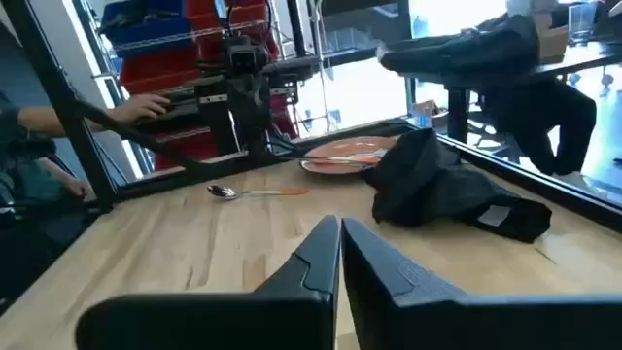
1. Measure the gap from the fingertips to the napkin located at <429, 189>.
About 32 centimeters from the napkin located at <429, 189>.
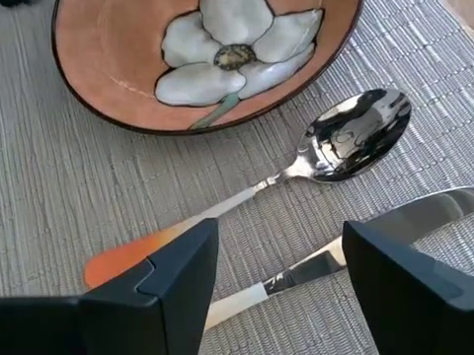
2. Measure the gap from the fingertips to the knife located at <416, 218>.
About 10 centimeters from the knife located at <416, 218>.
